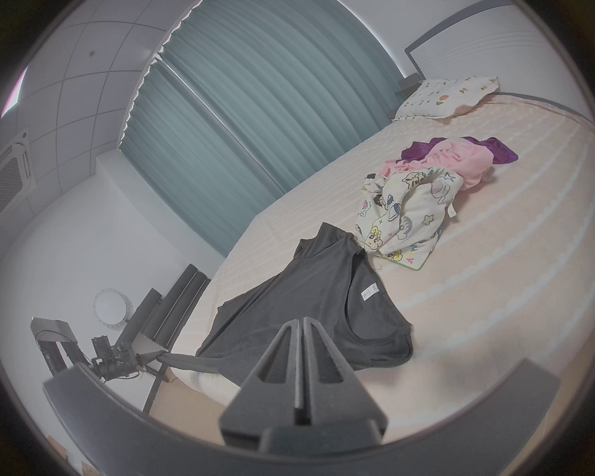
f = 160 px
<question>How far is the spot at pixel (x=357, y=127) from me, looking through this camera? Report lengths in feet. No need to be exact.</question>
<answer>4 feet</answer>
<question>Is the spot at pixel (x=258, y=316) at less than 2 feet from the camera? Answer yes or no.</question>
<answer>Yes</answer>
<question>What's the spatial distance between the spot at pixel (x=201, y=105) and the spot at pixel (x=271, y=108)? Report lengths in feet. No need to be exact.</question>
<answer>3 feet</answer>
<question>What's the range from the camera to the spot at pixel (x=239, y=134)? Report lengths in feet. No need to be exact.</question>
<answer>5 feet</answer>
